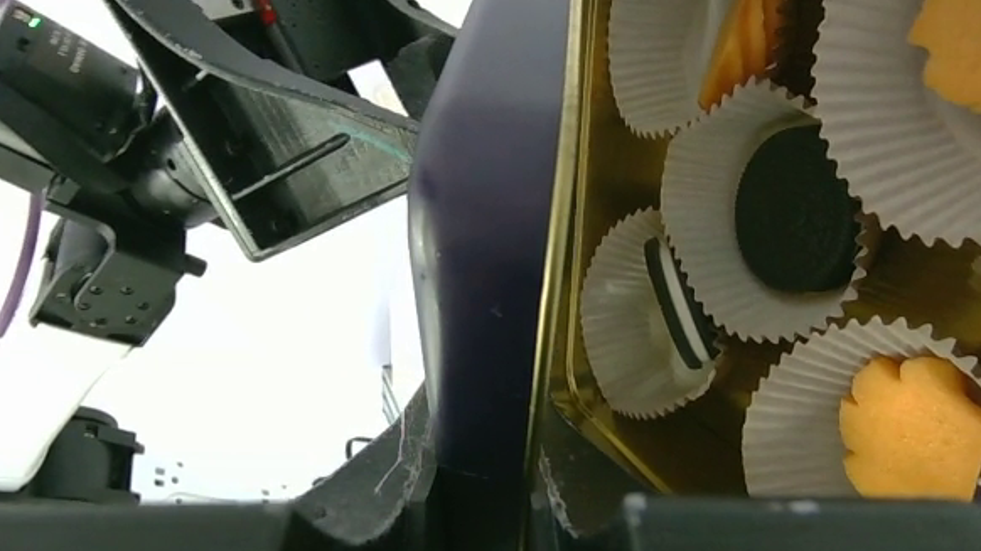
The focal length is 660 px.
The sideways correction needed to align the end effector with the orange cookie at (x=912, y=428) is 106 millimeters to the right.
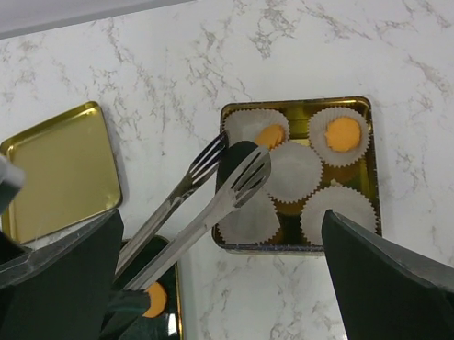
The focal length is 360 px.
The sideways correction needed to align the end effector with the paper cup at (x=323, y=118) is 118 millimeters to the right.
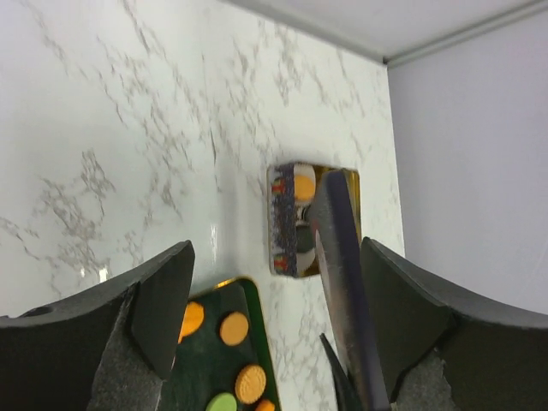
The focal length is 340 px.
The sideways correction needed to align the end effector with the orange cookie at (x=252, y=377) is 35 millimeters to the left.
